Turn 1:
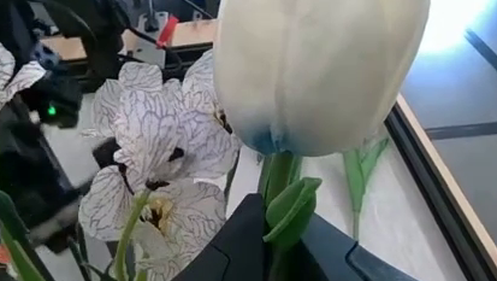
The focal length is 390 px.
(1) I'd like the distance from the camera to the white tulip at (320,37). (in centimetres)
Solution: 7.2cm
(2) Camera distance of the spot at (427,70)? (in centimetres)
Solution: 194.2cm
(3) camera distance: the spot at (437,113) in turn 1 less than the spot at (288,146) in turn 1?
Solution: no
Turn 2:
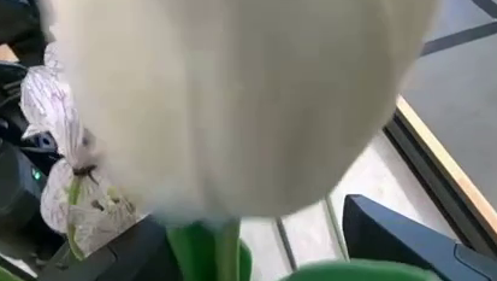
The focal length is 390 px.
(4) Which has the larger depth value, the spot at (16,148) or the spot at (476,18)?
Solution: the spot at (476,18)
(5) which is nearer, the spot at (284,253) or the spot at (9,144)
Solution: the spot at (9,144)
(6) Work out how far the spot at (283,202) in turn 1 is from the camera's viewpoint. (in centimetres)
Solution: 8.8cm
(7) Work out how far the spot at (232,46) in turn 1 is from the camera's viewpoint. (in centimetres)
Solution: 7.8cm
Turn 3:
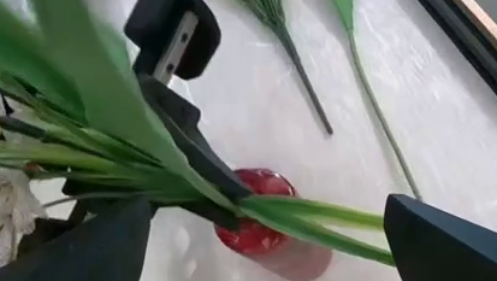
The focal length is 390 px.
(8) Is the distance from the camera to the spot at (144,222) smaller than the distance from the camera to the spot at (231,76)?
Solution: yes
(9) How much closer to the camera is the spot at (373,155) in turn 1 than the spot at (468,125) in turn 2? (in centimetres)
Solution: 93.3cm
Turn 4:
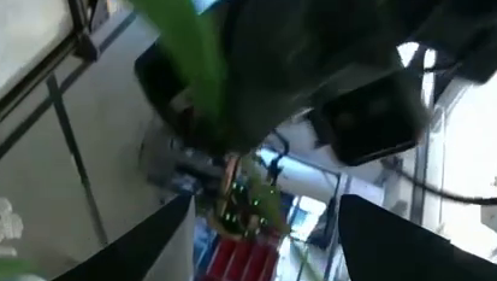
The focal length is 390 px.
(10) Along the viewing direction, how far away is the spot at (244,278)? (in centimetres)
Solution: 506.0cm
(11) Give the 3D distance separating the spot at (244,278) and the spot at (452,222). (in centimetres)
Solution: 271.9cm
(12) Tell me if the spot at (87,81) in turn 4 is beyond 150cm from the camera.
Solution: yes
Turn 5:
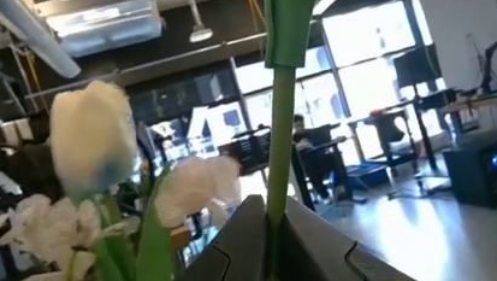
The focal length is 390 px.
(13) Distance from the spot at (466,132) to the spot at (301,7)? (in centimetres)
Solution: 401.4cm
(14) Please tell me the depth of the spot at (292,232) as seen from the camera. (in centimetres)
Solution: 8.4cm
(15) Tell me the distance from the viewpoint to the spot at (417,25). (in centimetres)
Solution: 507.9cm
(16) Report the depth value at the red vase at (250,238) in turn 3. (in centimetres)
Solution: 21.6cm
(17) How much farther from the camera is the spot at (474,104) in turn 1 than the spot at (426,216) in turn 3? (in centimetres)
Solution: 165.2cm
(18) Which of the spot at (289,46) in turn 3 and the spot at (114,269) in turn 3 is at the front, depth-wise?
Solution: the spot at (114,269) in turn 3
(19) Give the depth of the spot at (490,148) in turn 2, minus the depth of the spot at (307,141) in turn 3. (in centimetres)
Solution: 95.2cm
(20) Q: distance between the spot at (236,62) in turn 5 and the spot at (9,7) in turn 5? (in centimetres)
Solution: 285.4cm
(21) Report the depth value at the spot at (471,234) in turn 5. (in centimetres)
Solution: 269.6cm
